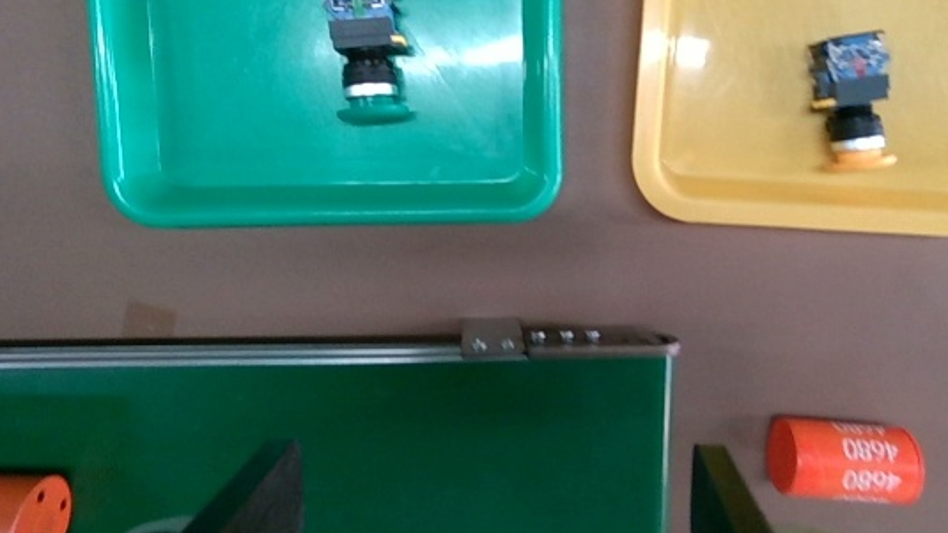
the orange cylinder at [830, 459] z distance from camera:
41.0 cm
true length of the orange cylinder at [830, 459]:
9.1 cm
the orange cylinder at [830, 459] breadth:
4.5 cm
